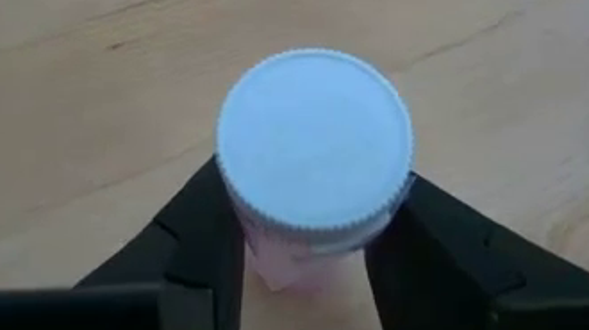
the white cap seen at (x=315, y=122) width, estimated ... 3 centimetres
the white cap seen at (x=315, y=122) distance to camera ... 8 centimetres
